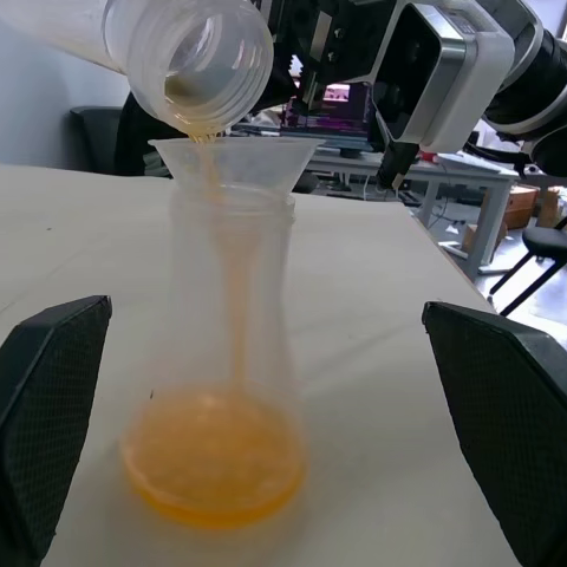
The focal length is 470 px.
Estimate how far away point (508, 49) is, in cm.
14.4
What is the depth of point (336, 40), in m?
0.186
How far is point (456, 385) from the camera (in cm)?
8.8
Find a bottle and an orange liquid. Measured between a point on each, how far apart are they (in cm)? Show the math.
Bottle: pixel (220, 58), depth ≈ 16.4 cm
Orange liquid: pixel (213, 455), depth ≈ 21.5 cm
Offset across the image ≈ 15.9 cm
Depth offset = 21.5 - 16.4 = 5.1 cm
Distance = √(offset across the image² + depth offset²) = √(15.9² + 5.1²) = 16.7 cm
